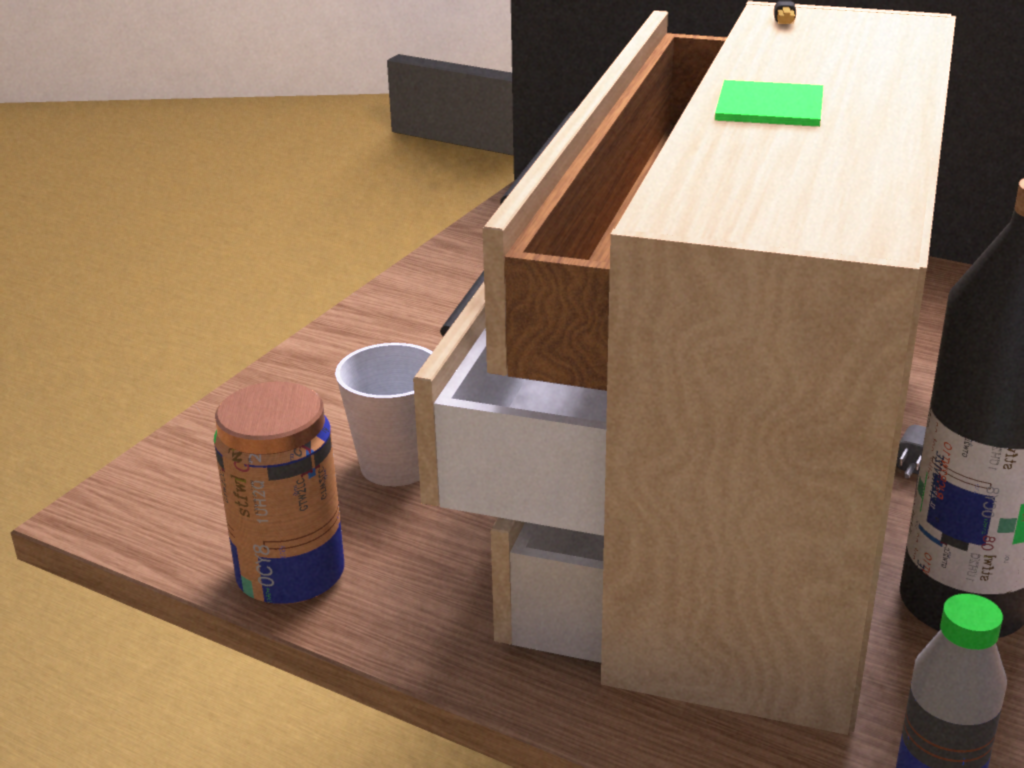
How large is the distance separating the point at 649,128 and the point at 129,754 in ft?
3.648

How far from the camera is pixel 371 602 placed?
955 millimetres

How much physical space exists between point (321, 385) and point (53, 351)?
158.0 centimetres

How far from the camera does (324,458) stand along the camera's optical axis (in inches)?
35.90

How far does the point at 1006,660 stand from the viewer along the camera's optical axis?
89.2cm

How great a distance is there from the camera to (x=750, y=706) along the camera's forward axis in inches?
33.48

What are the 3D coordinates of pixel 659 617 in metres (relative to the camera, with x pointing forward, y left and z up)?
(0.836, -0.092, -0.145)

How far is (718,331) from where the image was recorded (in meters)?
0.723

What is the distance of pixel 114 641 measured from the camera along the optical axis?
1.897 metres

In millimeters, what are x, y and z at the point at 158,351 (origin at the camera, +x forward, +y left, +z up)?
(2609, 686, 63)

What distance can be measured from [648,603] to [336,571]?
0.246 m

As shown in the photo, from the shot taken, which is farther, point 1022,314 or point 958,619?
point 1022,314

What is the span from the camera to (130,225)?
3.122 meters

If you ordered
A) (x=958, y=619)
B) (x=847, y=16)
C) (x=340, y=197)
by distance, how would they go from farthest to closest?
(x=340, y=197) → (x=847, y=16) → (x=958, y=619)

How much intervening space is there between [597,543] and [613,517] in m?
0.187

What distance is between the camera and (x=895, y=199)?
0.747 m
